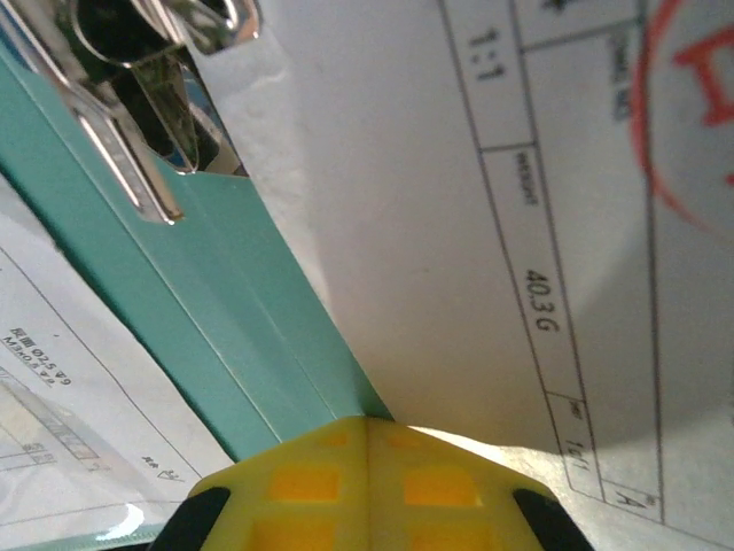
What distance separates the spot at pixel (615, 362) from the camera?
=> The depth is 5.3 cm.
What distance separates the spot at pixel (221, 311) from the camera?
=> The depth is 8.7 cm.
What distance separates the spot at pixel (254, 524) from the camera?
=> The depth is 5.7 cm.
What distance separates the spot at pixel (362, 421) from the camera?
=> The depth is 8.6 cm.
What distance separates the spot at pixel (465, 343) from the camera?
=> The depth is 6.3 cm.
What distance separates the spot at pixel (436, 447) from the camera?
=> The depth is 7.5 cm.
